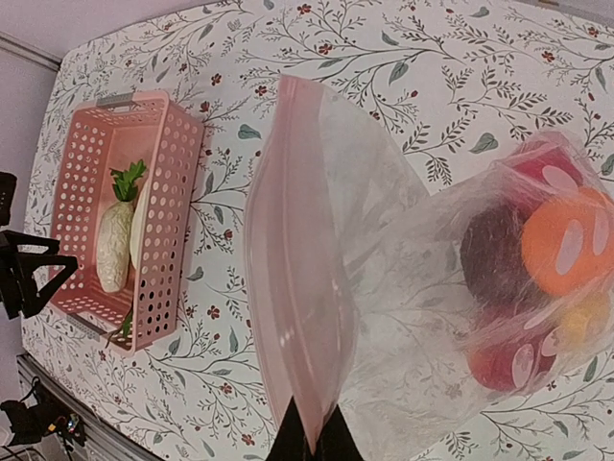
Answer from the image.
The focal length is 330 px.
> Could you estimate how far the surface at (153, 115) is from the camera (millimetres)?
367 mm
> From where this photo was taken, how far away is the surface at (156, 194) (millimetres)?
316 mm
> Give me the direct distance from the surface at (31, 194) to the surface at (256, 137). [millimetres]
574 mm
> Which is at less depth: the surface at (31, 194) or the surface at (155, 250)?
the surface at (155, 250)
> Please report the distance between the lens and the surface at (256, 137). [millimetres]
359 mm
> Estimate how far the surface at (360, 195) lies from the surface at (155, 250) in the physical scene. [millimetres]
222 mm
